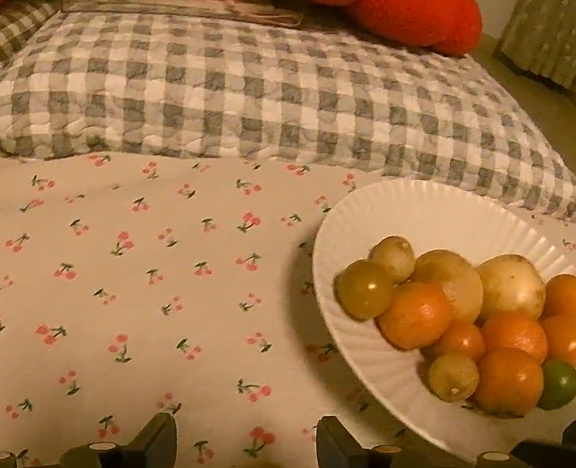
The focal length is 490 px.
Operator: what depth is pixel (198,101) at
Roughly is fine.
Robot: I'd say 36cm.
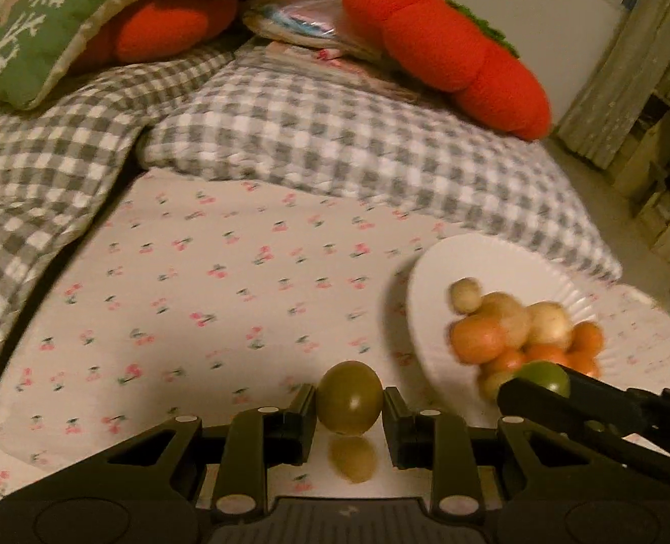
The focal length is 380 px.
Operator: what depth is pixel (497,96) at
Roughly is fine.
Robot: I'd say 42cm.
